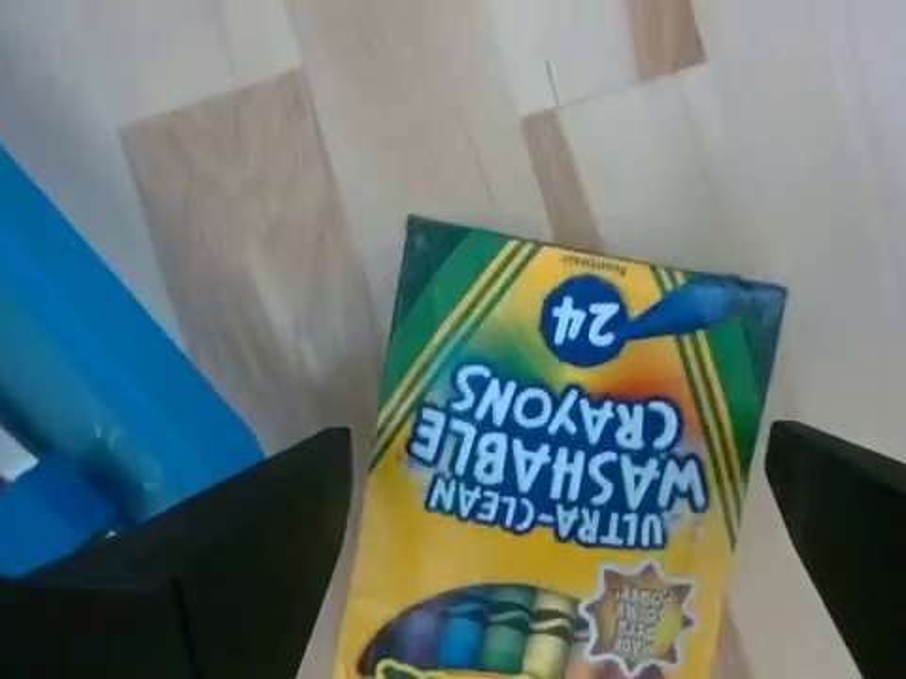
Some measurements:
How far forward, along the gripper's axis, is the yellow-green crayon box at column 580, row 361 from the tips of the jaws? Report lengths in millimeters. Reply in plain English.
The axial distance from the jaws to the yellow-green crayon box at column 580, row 361 is 7 millimeters.
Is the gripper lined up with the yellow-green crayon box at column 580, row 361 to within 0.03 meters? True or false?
true
